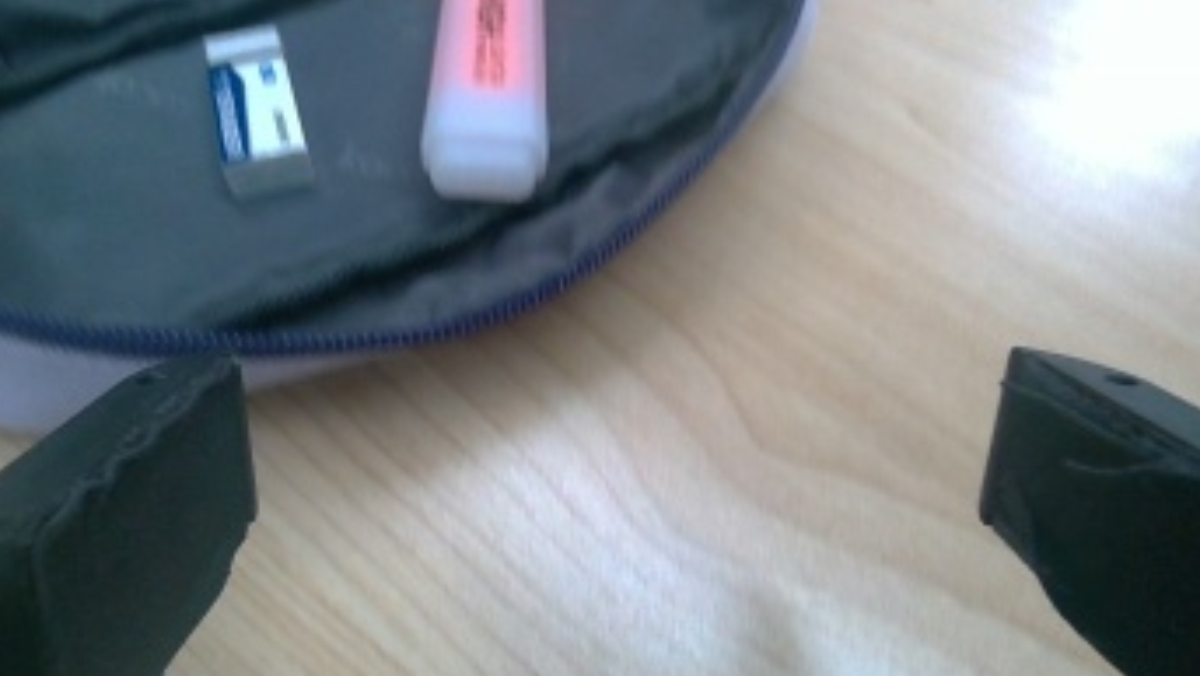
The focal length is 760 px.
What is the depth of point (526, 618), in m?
0.13
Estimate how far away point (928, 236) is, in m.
0.18
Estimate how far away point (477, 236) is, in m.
0.16
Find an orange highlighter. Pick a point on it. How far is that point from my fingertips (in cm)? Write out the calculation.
Where the fingertips would meet: pixel (607, 373), depth ≈ 11.2 cm
Orange highlighter: pixel (484, 138), depth ≈ 15.1 cm
Ahead = object depth − fingertip depth = 15.1 − 11.2 = 3.9 cm
Right of the fingertips ≈ -2.1 cm
Down from the fingertips ≈ -4.4 cm
Total distance = √(ahead² + right² + down²) = √(3.9² + (-2.1)² + (-4.4)²) = 6.2 cm
